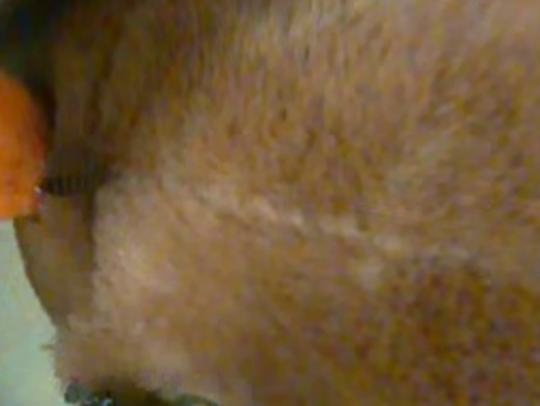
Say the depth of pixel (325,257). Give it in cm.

9.0 centimetres or so.

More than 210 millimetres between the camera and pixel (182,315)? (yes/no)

no

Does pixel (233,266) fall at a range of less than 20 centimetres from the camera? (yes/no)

yes

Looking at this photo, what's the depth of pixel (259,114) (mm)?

The depth is 90 millimetres.

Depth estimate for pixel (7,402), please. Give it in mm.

Around 145 millimetres.

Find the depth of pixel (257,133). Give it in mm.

Somewhere near 90 millimetres.

